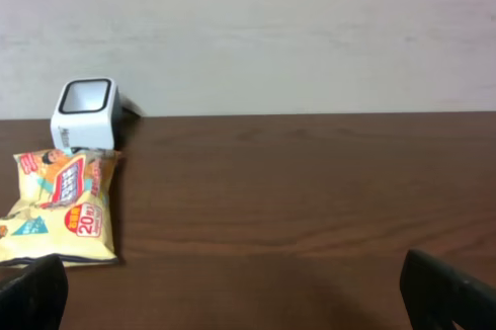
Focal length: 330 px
What left-right shift would put the TCP in line with the snack bag near (55, 223) in cm? Just the number. Use signs: + is left. Answer: 16.0
how much further does the gripper need to advance to be level with the snack bag near (55, 223)
(in cm) Just the number. Answer: 17.7
